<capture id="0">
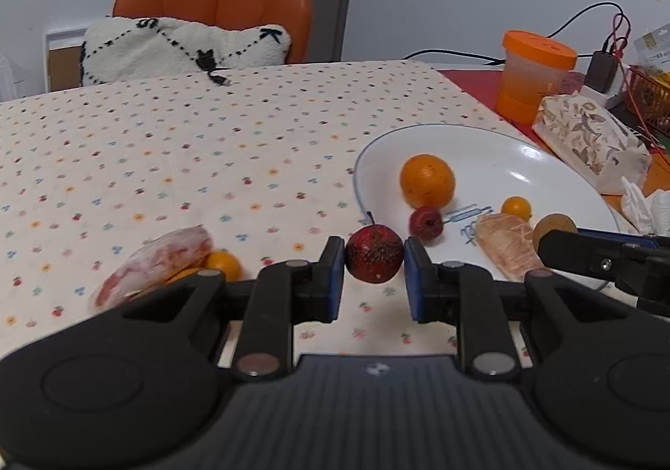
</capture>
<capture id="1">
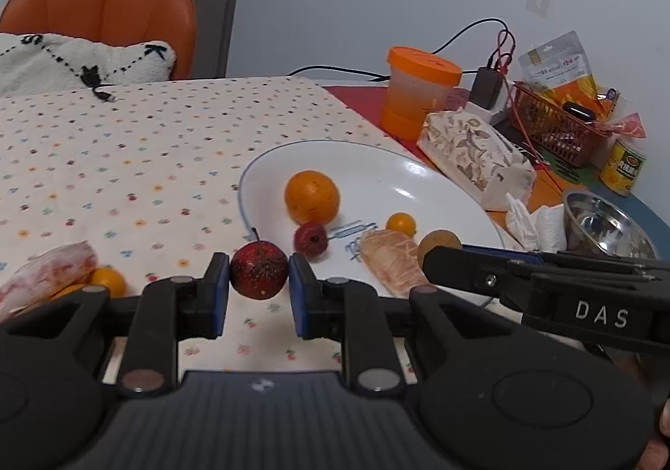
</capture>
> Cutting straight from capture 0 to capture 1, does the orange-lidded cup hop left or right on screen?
left
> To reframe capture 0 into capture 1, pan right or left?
right
